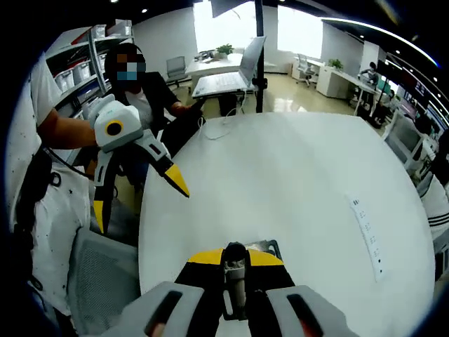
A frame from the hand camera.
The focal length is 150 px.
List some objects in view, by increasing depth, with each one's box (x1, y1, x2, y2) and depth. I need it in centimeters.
- white desk: [139, 112, 434, 337]; 38.7 cm
- silver laptop: [192, 37, 266, 98]; 61.9 cm
- gray mesh chair: [166, 56, 188, 88]; 233.7 cm
- white desk: [316, 66, 375, 115]; 234.3 cm
- white cabinet: [316, 67, 349, 98]; 237.0 cm
- gray mesh chair: [297, 54, 316, 87]; 275.4 cm
- white cabinet: [291, 59, 300, 80]; 318.2 cm

